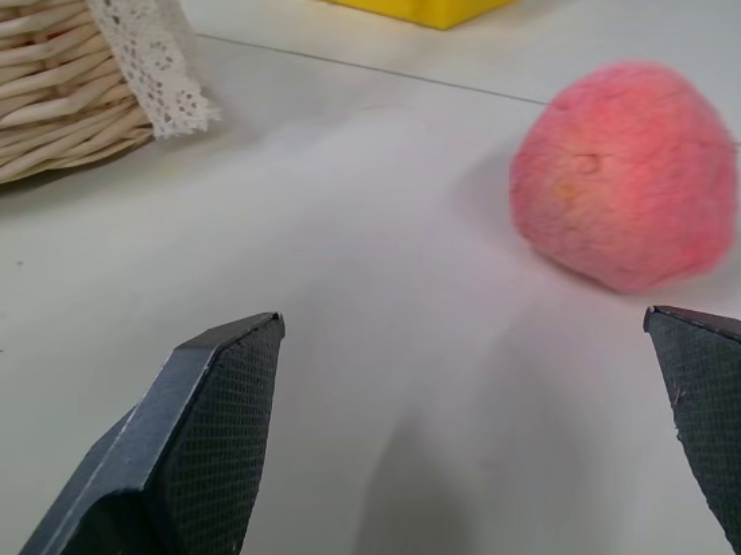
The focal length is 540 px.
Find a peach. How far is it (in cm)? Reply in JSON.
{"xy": [627, 177], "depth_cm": 13.8}
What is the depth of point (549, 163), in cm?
15.1
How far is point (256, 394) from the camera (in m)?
0.087
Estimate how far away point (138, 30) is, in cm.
20.5
